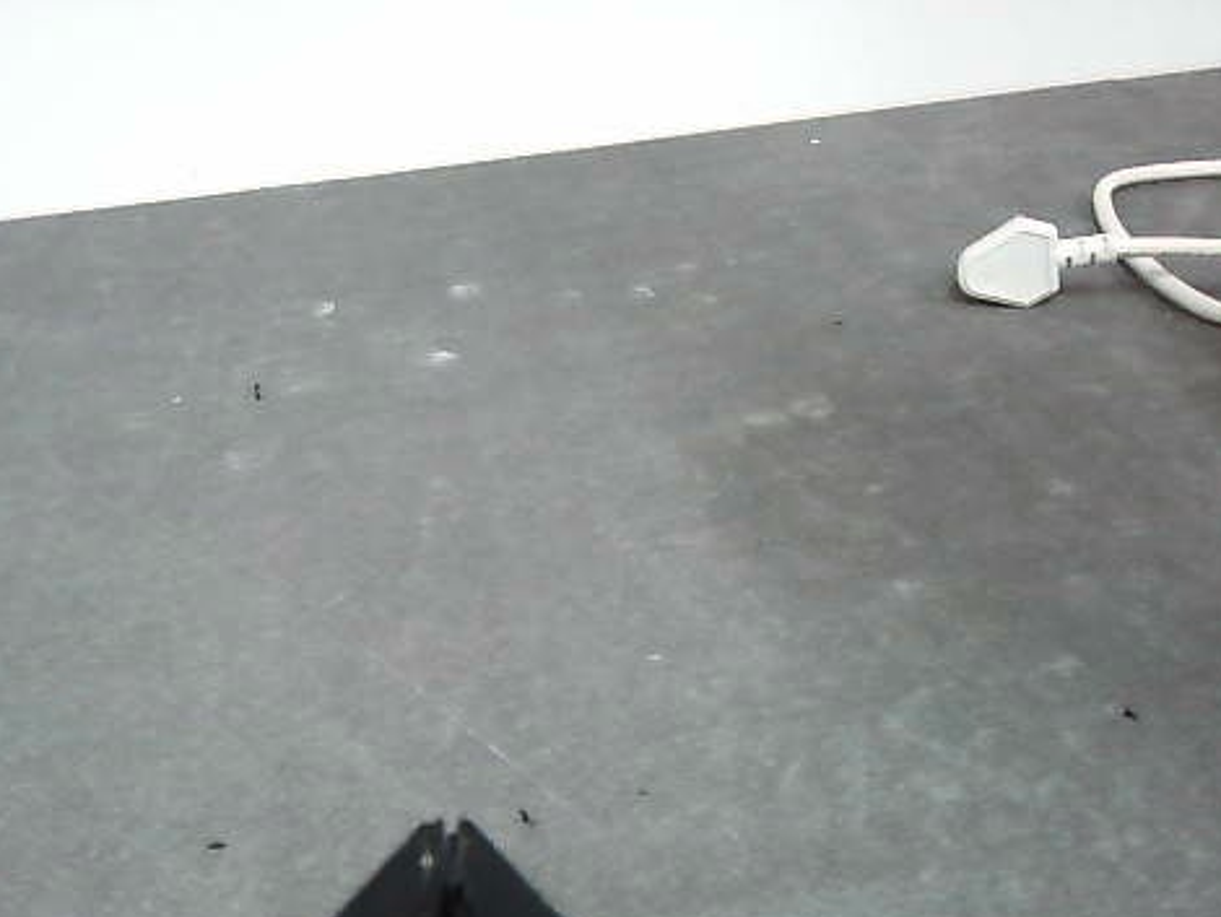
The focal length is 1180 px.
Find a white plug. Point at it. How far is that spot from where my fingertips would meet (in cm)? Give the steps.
Where the fingertips would meet: pixel (455, 906), depth ≈ 12.3 cm
White plug: pixel (1011, 268), depth ≈ 47.1 cm
Forward = object depth - fingertip depth = 47.1 - 12.3 = 34.8 cm
Right of the fingertips ≈ 22.4 cm
Down from the fingertips ≈ -17.0 cm
Total distance = √(forward² + right² + down²) = √(34.8² + 22.4² + (-17.0)²) = 44.7 cm
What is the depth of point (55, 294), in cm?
58.9
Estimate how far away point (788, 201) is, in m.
0.592
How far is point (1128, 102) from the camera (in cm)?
66.7
